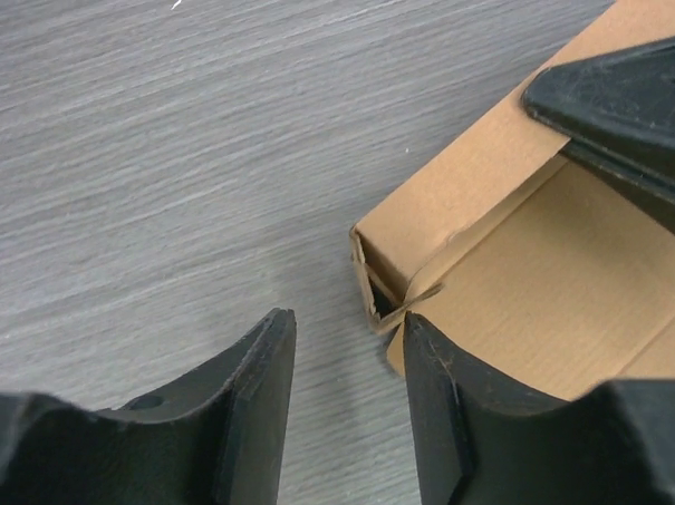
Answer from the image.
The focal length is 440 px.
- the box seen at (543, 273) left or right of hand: right
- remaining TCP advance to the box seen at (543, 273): 47 mm
